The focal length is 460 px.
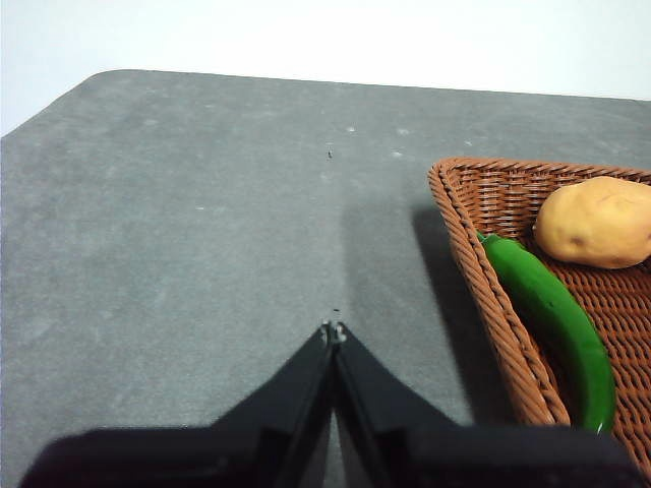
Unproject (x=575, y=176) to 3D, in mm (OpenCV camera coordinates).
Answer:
(190, -54, 365)

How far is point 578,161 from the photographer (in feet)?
1.779

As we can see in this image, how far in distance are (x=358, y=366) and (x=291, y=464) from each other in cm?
3.2

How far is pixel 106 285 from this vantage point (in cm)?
30.4

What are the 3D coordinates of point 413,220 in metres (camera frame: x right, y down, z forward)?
(0.070, -0.022, 0.403)

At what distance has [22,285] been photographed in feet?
0.980

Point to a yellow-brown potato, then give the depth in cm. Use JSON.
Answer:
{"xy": [595, 223], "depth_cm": 30.6}

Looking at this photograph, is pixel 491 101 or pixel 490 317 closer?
pixel 490 317

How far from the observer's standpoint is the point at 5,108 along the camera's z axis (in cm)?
72.4

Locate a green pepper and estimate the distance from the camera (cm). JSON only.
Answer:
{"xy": [554, 320], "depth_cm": 25.6}

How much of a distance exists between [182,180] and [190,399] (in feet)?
0.811

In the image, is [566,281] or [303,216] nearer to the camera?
[566,281]

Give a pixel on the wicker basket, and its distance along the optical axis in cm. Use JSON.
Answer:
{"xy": [478, 255], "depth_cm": 25.5}

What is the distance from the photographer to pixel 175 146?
490mm

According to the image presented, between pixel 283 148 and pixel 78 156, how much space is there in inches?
7.97

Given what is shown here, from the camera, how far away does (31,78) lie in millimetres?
705

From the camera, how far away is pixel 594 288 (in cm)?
32.0

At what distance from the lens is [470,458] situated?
52mm

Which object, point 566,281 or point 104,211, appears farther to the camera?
point 104,211

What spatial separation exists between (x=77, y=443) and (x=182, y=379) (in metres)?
0.206
